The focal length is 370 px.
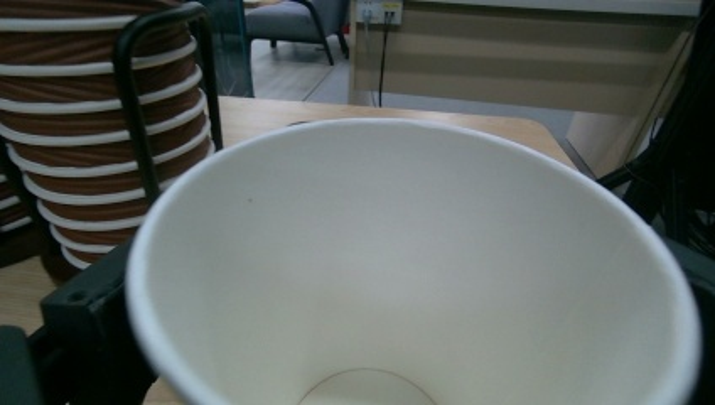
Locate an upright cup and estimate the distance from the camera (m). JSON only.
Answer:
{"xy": [412, 270], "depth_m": 0.116}

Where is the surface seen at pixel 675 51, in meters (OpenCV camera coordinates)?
(1.149, -0.543, 1.314)

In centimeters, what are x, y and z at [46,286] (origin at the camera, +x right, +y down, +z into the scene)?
(-16.2, 4.4, 19.0)

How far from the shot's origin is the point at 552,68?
1.42m

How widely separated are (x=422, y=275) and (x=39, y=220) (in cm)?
19.3

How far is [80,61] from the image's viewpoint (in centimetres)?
13.2

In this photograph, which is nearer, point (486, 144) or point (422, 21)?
point (486, 144)

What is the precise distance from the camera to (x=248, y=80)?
83.39 inches

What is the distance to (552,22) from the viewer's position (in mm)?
1340

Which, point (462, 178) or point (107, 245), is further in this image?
point (107, 245)

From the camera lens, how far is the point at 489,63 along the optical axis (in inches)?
56.96

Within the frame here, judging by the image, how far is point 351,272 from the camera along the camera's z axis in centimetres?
11.8

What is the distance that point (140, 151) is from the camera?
0.484ft

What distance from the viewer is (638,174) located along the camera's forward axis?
1175 millimetres

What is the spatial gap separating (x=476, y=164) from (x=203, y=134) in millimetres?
142

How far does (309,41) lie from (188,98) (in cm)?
338.9

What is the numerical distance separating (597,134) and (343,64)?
2.24m

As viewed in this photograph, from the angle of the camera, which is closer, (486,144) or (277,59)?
(486,144)
